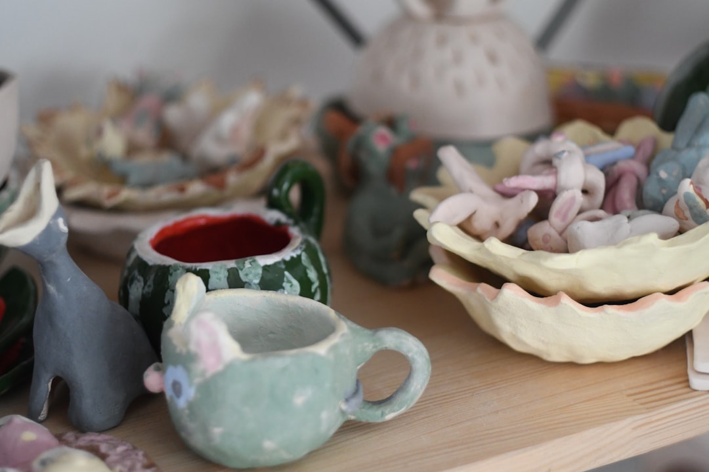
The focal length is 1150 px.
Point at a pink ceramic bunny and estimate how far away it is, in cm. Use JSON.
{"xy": [478, 202], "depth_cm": 56.0}
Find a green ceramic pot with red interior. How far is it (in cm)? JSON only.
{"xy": [231, 250], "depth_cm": 60.9}
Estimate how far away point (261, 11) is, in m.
0.91
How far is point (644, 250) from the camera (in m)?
0.51
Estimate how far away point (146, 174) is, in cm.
71.9
